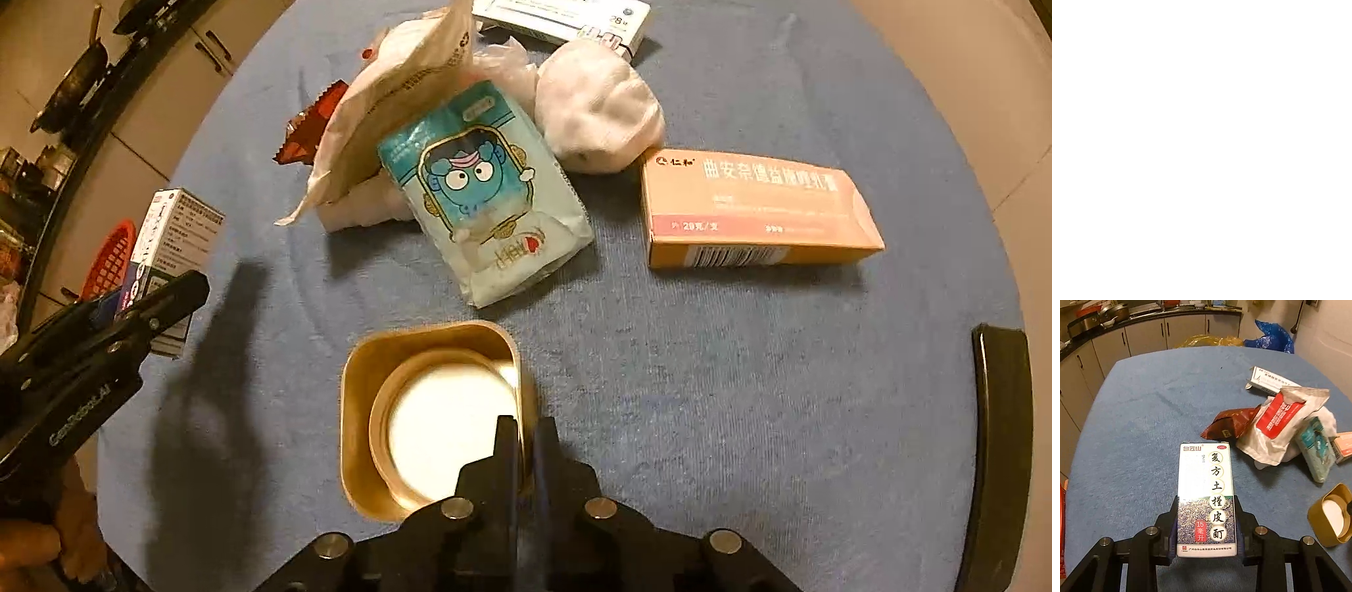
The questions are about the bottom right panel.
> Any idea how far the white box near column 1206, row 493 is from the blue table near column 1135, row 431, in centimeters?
17.3
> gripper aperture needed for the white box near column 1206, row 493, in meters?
0.034
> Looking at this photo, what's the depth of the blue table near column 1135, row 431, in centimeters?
21.8
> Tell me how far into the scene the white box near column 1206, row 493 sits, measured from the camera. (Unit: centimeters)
9.5
